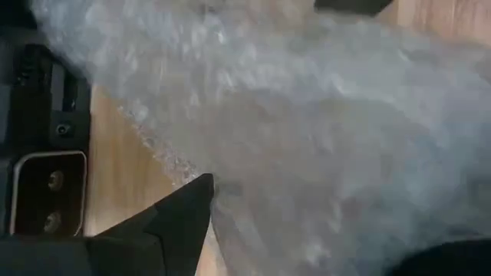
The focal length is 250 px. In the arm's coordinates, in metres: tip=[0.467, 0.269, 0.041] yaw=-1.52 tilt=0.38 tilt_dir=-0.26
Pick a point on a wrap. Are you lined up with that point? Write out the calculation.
Wrap: pixel (308, 115)
Spot straight below the gripper: (258, 173)
Offset right in the picture: about 0.030 m
Offset up in the picture: about 0.033 m
Picture right, in the arm's axes = (cos(yaw), sin(yaw)) = (cos(-1.52), sin(-1.52)) = (0.051, -0.999)
Picture up, in the arm's axes = (-sin(yaw), cos(yaw)) = (0.999, 0.051)
Move = offset right * picture right + offset up * picture up = 0.030 * (0.051, -0.999) + 0.033 * (0.999, 0.051) = (0.034, -0.028) m
Target = tip + move = (0.467, 0.269) + (0.034, -0.028) = (0.501, 0.241) m
Distance to move = sqrt(0.034^2 + (-0.028)^2) = 0.044 m
Lined up (within 0.02 m)? 0.044 >= 0.02, so no
